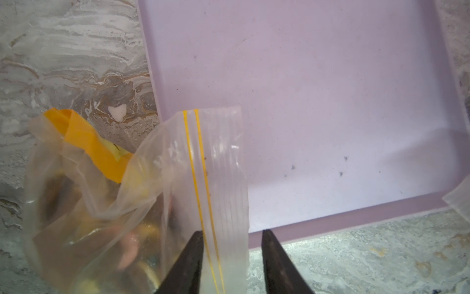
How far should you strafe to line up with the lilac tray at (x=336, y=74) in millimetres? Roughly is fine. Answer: 101 right
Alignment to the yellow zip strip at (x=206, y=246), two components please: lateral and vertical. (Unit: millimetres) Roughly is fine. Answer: 17 left, 11 down
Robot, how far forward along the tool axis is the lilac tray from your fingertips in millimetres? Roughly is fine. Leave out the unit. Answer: 109
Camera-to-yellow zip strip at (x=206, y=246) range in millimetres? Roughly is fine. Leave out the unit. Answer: 103
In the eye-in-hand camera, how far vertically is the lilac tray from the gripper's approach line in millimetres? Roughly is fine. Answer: 73 up
